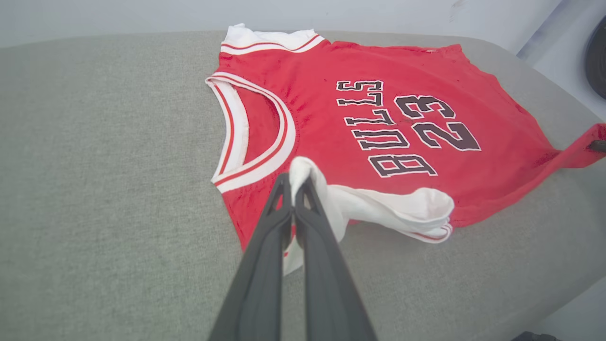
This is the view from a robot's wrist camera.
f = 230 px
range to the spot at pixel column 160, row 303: 157 mm
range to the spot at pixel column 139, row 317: 151 mm
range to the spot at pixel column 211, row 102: 268 mm
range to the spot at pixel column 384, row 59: 375 mm
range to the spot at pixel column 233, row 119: 252 mm
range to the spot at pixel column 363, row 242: 203 mm
